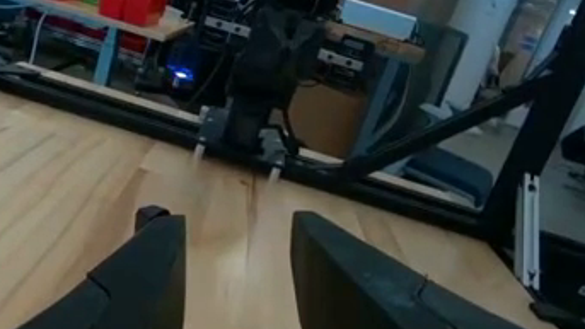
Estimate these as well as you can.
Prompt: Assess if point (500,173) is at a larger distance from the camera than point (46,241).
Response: Yes.

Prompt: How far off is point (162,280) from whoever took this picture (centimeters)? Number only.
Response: 7.4

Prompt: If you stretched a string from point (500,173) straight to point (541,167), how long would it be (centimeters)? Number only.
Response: 4.8

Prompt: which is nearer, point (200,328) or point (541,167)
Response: point (200,328)

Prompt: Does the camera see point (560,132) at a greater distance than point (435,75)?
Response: No.

